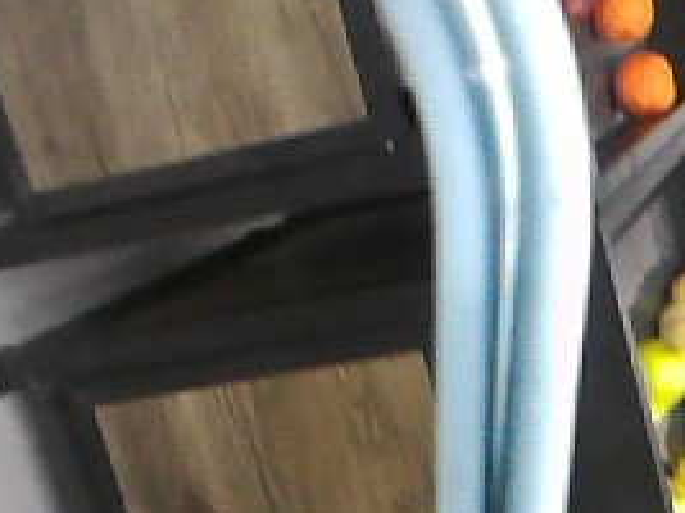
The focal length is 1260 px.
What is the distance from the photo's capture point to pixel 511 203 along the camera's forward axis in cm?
8.9

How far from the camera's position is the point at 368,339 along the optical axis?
1223mm

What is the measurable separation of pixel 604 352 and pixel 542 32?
986 millimetres

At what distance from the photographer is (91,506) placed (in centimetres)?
145.2

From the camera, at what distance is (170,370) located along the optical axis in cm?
132.1

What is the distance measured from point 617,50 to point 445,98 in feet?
4.55

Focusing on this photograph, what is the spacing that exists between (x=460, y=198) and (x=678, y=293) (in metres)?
1.42

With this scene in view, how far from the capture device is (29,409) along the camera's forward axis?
1.47 meters

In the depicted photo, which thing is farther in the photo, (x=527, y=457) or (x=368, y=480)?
(x=368, y=480)

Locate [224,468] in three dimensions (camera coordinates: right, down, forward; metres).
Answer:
(-0.120, 0.218, 1.318)

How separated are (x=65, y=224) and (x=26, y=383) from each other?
0.20m

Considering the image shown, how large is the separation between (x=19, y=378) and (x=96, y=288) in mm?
156

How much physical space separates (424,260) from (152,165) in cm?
28.7

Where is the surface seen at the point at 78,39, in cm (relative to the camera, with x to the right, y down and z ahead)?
(-25.5, -21.1, 129.3)

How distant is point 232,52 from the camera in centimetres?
122.7

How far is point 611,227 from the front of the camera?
1.12m

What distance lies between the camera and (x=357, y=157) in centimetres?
119.3

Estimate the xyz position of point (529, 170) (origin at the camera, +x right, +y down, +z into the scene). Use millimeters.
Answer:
(13, -6, 89)

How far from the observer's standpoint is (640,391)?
1.06 m
